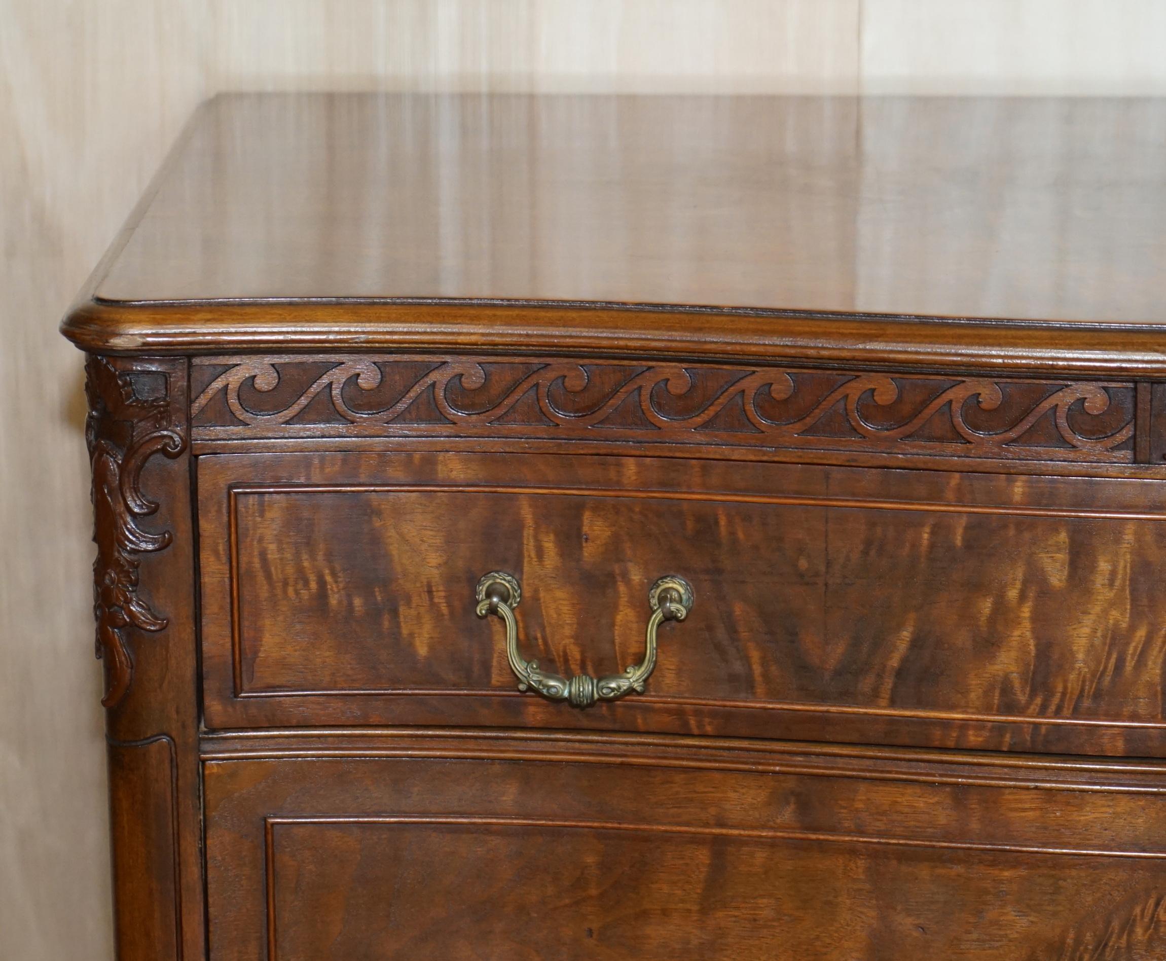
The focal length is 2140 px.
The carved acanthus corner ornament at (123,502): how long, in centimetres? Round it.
About 16 cm
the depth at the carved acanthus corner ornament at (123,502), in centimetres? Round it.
About 102 cm
